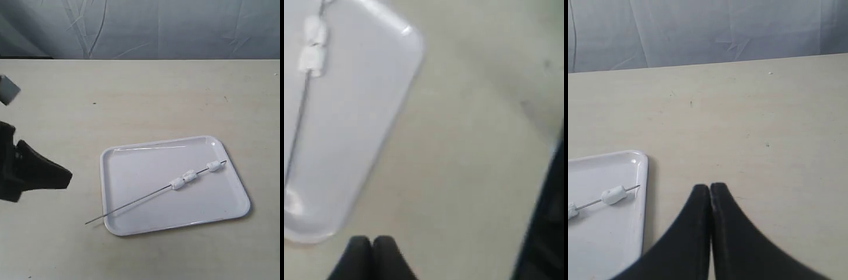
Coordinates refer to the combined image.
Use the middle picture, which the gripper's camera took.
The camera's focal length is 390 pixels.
For the fingertips to be even with the tray @ column 378, row 74, the arm must advance 29.9 cm.
Depth aside, aligning with the tray @ column 378, row 74 needs a move of 0.9 cm to the right and 1.3 cm up.
